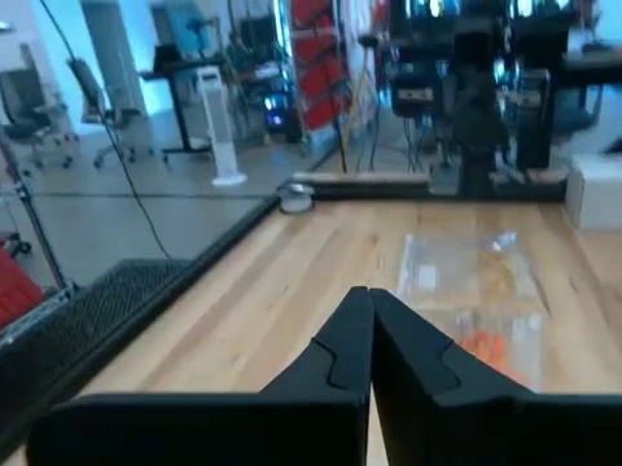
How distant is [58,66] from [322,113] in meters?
3.085

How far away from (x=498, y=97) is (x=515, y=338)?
0.277 metres

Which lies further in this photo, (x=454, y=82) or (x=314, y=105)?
(x=314, y=105)

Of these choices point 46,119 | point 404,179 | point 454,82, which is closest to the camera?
point 454,82

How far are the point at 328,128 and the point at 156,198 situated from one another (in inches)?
66.84

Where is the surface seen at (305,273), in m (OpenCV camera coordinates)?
(-0.007, 0.055, 0.563)

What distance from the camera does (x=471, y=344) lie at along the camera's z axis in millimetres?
394

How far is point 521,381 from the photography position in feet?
1.128

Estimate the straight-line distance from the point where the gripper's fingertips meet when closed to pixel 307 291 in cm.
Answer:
41.5

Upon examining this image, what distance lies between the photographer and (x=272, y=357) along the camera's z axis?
41.3cm

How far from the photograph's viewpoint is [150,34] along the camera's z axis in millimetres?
4724

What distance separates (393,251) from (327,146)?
365.1cm

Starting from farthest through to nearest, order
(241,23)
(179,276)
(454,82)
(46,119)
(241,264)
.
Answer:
(46,119) > (241,23) > (241,264) > (179,276) > (454,82)

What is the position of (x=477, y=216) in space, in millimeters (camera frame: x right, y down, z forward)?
(270, -26, 665)

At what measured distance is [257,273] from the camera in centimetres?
58.0

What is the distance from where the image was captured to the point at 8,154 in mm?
1102

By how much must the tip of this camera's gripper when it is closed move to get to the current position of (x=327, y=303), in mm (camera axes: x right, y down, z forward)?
(3, 63, 384)

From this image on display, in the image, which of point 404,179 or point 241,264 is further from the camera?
point 404,179

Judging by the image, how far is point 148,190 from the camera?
381.0 cm

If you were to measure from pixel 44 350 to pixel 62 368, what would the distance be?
38.1 centimetres

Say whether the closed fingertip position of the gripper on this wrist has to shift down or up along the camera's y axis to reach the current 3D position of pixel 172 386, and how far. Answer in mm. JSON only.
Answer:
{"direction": "down", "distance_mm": 122}

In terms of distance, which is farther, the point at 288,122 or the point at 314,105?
the point at 288,122

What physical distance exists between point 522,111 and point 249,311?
1.312 feet

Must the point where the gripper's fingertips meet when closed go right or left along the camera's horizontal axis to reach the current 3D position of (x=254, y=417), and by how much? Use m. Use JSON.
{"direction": "left", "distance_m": 0.021}

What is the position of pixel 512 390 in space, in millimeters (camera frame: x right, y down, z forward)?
(28, 21, 55)

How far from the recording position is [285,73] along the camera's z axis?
4.372 metres

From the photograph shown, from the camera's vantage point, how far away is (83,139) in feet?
16.633
